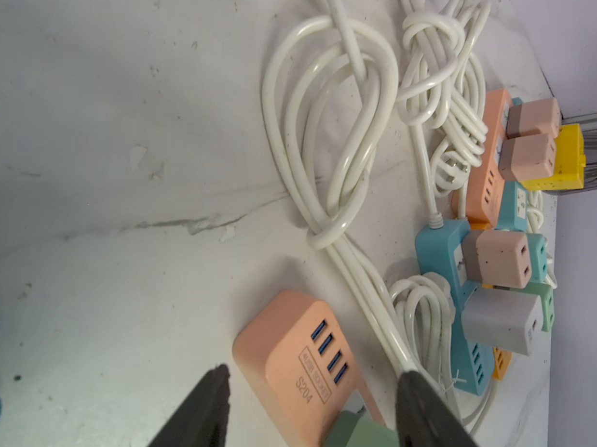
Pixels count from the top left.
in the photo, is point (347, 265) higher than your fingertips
yes

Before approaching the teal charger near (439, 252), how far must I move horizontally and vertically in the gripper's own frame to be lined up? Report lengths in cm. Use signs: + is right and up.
[10.6, -7.6]

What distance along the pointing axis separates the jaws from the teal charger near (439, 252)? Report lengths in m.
0.174

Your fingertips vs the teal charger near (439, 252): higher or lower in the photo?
lower

